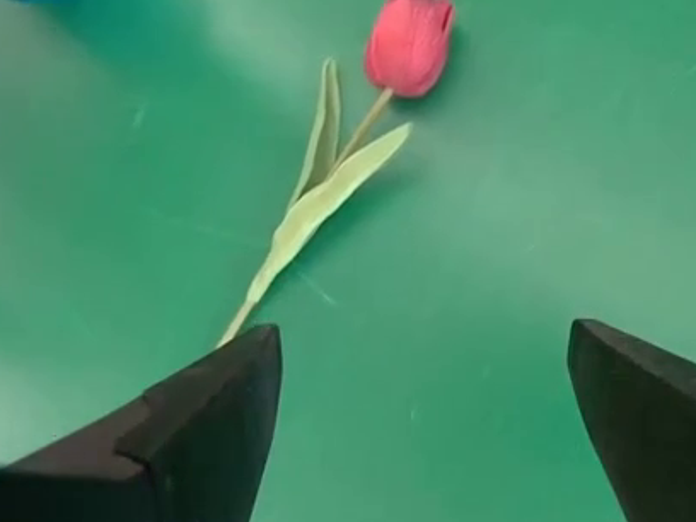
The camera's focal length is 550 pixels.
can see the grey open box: No
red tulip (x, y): column 410, row 36
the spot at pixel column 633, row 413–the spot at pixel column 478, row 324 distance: 6 in
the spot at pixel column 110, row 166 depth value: 13 in
